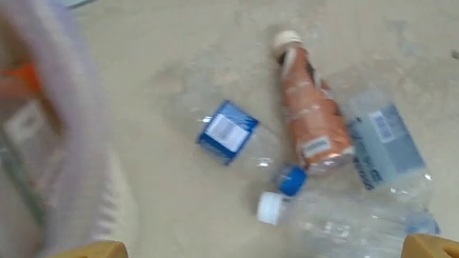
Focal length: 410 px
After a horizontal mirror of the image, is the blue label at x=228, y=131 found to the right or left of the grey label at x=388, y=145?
right

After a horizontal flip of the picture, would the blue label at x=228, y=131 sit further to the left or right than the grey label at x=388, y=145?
right

